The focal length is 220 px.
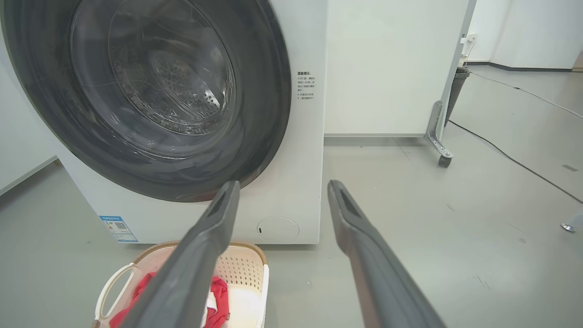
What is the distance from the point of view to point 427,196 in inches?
31.61

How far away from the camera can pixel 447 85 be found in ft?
3.075

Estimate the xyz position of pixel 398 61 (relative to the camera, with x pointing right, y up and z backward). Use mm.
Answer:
(418, 479, -883)

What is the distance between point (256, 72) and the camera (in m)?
0.362

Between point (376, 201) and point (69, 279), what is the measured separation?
0.966m

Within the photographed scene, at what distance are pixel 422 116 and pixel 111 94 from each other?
111.2 cm

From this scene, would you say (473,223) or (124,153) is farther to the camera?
(473,223)

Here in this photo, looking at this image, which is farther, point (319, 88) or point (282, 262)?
point (282, 262)

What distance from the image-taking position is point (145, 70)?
1.398 feet

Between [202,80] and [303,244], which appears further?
[303,244]

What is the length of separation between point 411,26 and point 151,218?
3.493ft

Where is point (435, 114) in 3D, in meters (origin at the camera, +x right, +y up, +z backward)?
(0.640, 0.305, -1.001)

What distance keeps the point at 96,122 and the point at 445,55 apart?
3.752 ft

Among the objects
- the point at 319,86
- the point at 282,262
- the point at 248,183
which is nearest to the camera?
the point at 319,86

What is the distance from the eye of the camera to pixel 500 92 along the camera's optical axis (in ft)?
6.052

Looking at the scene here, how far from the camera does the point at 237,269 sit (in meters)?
0.530

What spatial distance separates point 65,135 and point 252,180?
15.03 inches

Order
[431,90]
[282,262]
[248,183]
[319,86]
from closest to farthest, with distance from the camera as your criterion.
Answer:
[319,86] → [248,183] → [282,262] → [431,90]

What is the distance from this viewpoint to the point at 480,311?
476mm

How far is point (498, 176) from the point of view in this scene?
87.3cm

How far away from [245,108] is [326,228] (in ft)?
1.460

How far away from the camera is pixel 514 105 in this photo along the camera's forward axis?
154.8 centimetres

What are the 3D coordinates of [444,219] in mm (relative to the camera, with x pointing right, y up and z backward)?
(480, -116, -707)
